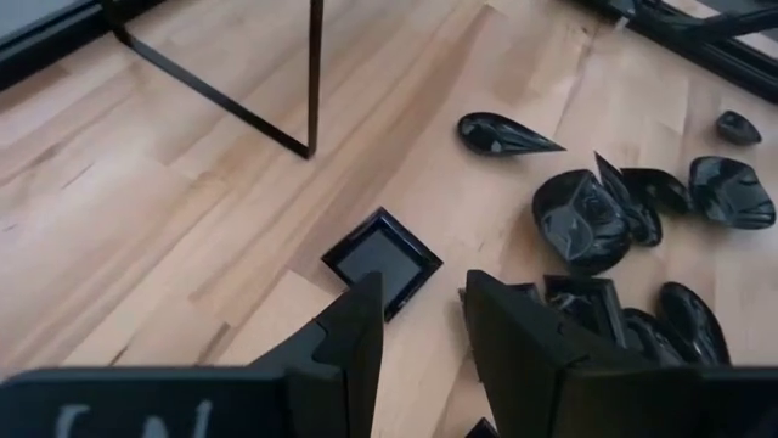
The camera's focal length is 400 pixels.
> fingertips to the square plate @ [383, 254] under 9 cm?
No.
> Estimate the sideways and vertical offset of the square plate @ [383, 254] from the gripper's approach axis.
Left by 1.7 cm and down by 6.3 cm.
